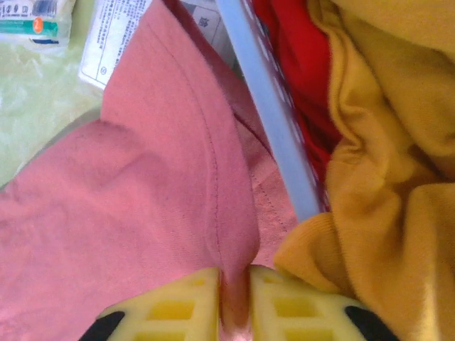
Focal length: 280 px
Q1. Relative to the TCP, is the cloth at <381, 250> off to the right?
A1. Yes

